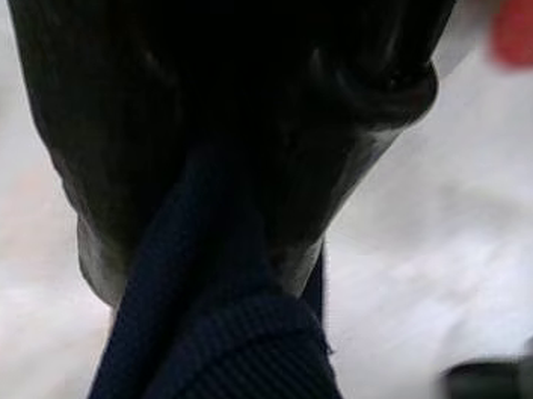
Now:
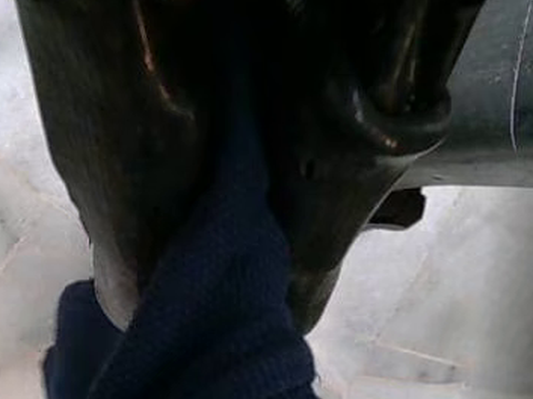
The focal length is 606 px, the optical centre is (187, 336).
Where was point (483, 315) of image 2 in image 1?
out of view
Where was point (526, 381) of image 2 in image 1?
out of view
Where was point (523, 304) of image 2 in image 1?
out of view
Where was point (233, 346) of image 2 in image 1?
on the gripper
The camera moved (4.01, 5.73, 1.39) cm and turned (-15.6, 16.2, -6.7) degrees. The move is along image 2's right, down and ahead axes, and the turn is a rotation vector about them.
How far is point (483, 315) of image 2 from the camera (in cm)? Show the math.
Match in image 1: out of view, so can't triangulate
Depth by eye ≈ 81.0 cm
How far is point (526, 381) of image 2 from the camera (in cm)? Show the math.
Match in image 1: out of view, so can't triangulate
Depth by eye ≈ 83.2 cm
